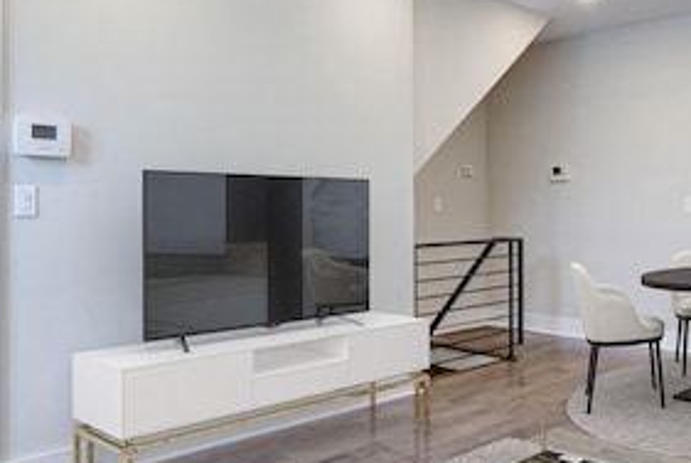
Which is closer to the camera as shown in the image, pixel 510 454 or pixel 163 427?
pixel 510 454

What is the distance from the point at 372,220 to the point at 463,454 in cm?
159

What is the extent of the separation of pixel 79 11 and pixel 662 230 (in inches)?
188

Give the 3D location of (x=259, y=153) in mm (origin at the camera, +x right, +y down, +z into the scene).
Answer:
(-437, -417, 4048)

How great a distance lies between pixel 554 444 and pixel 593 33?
16.3ft

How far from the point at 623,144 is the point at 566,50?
109cm

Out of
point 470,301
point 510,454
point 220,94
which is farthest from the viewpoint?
point 470,301

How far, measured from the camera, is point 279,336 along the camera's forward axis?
3.81 meters

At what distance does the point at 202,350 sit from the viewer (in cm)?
349

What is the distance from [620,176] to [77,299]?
4.67 meters

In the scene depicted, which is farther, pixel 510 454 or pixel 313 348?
pixel 313 348

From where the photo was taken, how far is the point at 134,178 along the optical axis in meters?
3.62

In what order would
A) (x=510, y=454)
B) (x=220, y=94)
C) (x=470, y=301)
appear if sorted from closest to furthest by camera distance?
(x=510, y=454) → (x=220, y=94) → (x=470, y=301)

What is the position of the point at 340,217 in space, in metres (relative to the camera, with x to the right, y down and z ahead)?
(-0.01, -0.08, 4.11)

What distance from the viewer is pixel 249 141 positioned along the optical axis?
13.2 feet

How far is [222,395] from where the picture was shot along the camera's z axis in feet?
11.2

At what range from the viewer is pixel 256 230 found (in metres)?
3.75

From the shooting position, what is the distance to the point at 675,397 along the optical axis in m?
4.34

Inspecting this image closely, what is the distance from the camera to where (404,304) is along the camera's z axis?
4820 mm

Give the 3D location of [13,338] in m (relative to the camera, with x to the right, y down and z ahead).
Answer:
(-1.35, 0.43, 3.33)

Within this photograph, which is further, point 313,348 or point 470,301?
point 470,301

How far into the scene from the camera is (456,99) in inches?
209

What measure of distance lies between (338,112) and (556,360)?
2620 mm
